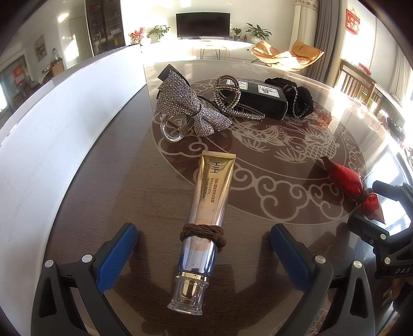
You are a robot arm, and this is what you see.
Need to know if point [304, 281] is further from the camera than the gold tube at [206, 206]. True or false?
false
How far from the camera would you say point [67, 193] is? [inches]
5.2 inches
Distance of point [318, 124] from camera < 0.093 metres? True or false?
false
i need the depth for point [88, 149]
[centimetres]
16.4 centimetres
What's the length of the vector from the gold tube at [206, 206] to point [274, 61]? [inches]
78.9 inches
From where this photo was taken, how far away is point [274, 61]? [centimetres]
130.7 centimetres
